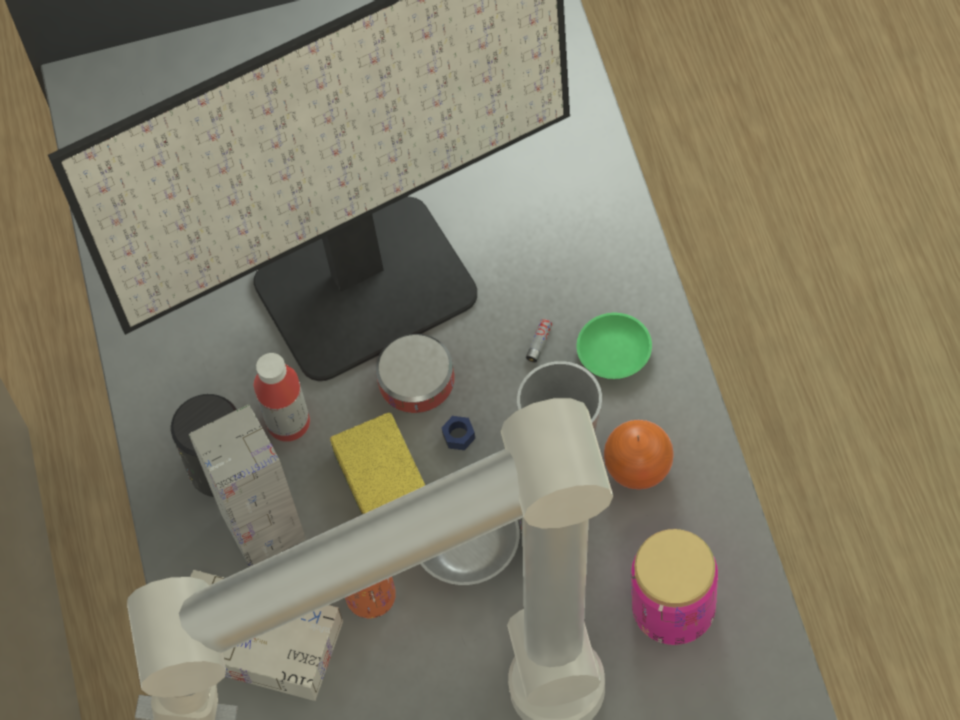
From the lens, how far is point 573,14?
2705 mm

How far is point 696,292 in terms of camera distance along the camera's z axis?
3535 mm

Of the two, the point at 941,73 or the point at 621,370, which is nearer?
the point at 621,370

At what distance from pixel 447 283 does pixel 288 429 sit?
0.254 meters

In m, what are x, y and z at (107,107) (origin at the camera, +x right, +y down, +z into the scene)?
(-0.448, -0.303, 2.685)

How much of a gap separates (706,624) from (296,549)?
1.836 feet

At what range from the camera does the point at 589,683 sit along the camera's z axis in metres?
2.188

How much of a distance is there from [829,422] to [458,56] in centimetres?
134.0

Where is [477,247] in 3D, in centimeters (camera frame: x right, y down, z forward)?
(-0.3, -12.9, 255.7)

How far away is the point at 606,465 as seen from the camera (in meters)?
2.376

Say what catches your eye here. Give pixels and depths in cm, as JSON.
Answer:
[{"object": "nut", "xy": [456, 424], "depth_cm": 244.0}, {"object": "battery", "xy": [539, 340], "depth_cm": 247.8}]

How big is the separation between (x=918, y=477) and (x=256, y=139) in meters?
1.504

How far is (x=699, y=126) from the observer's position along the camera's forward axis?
3.684 metres

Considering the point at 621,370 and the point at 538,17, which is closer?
the point at 538,17

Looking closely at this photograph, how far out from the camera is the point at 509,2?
7.317ft

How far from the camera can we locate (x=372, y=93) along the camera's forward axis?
7.341 feet

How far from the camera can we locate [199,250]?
230.6 centimetres

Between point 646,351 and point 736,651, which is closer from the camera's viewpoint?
point 736,651
